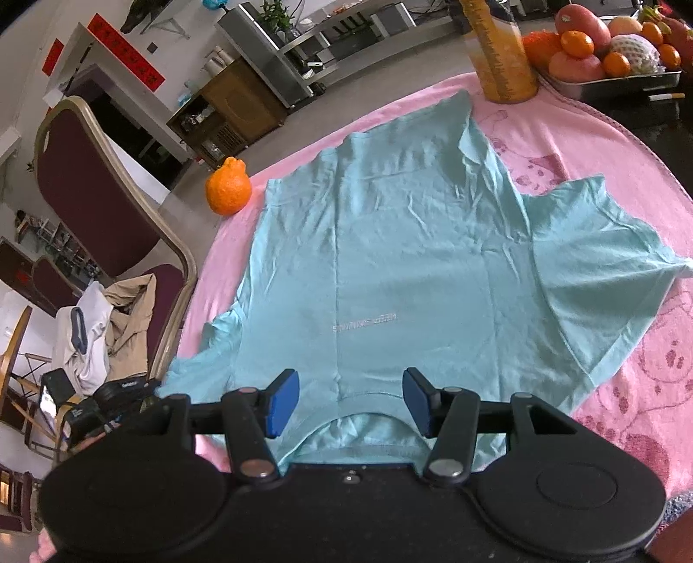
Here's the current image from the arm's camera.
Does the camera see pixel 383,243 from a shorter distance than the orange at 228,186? Yep
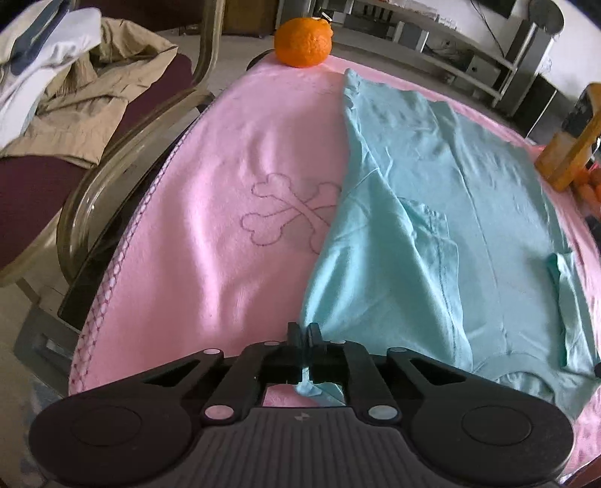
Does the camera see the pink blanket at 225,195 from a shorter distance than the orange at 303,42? Yep
